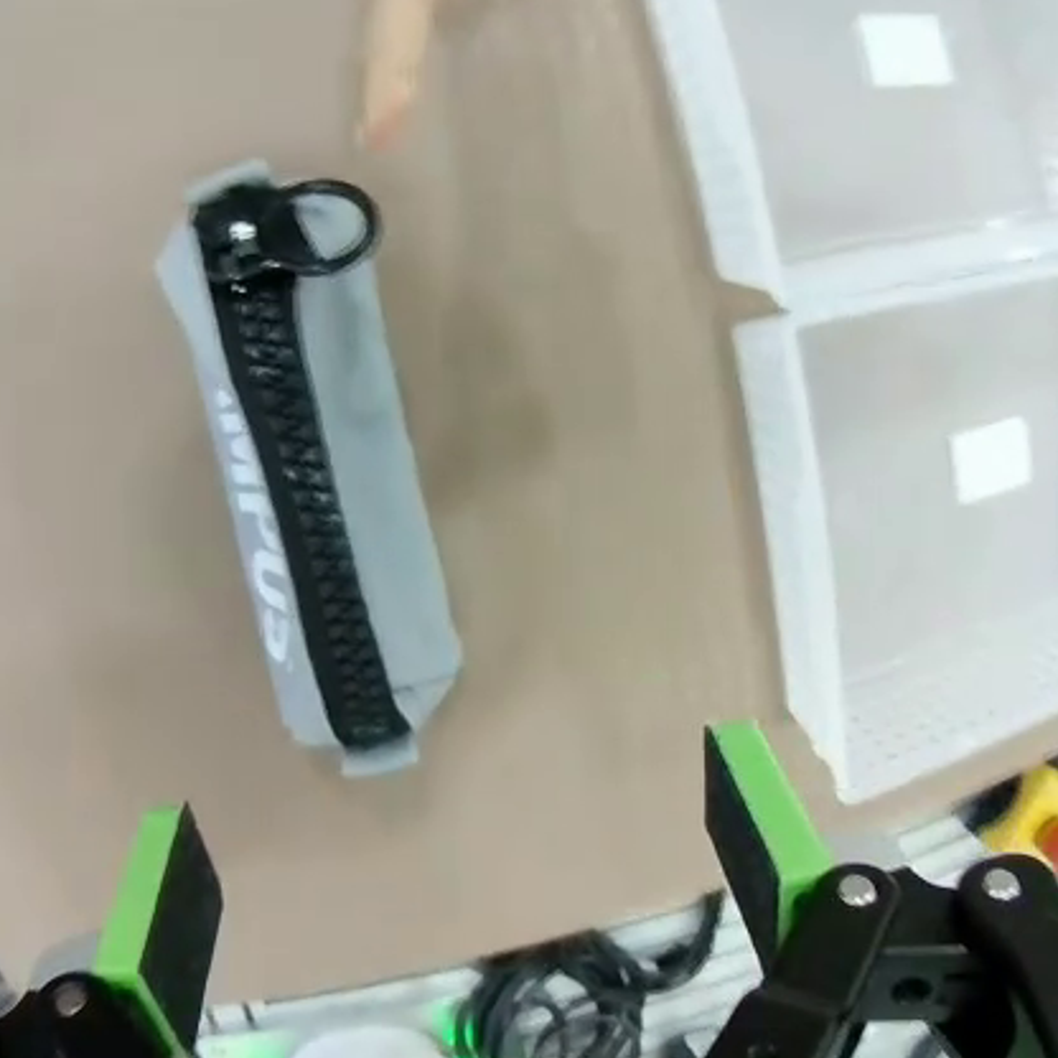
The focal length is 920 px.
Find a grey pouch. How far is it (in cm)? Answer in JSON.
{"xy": [278, 314], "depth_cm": 28.4}
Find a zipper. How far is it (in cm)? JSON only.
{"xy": [250, 232], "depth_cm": 28.3}
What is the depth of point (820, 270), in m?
0.348
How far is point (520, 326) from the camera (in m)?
0.379
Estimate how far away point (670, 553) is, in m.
0.409
